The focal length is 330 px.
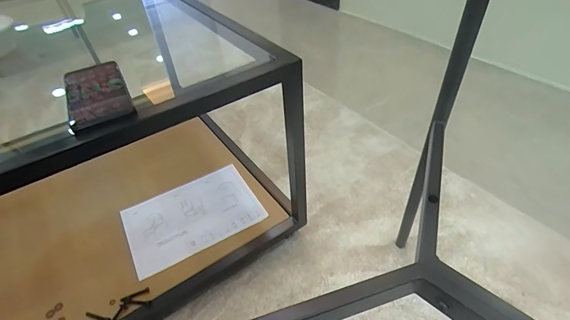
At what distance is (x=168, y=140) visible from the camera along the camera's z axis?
79.0 cm

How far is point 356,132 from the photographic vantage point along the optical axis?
1051 mm

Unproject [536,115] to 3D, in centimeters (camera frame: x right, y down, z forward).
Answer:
(87.5, -15.6, 115.4)

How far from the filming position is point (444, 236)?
0.753 m

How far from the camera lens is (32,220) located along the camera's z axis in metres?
0.737

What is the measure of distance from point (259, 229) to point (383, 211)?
1.054 feet

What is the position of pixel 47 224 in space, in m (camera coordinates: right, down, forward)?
(-0.523, 0.142, 0.733)

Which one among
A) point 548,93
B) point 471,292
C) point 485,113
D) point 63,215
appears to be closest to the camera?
point 471,292

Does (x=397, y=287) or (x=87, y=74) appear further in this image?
(x=87, y=74)

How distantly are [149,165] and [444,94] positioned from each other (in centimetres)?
68.0

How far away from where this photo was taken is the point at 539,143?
3.297 feet

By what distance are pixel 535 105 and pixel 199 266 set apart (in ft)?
4.191

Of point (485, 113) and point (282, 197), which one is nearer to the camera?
point (282, 197)

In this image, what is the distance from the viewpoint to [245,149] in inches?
40.95

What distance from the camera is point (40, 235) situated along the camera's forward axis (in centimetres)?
73.0

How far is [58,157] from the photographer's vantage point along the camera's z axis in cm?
36.4

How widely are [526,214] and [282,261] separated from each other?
59.3 cm

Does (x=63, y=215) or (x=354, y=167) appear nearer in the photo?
(x=63, y=215)

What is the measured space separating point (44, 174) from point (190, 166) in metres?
0.523

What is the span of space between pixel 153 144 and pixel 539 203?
3.091ft

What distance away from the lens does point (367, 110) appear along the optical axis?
1.200m

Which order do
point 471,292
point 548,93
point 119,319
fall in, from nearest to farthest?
point 471,292 → point 119,319 → point 548,93

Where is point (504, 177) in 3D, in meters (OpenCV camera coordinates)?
(0.574, 0.046, 0.869)
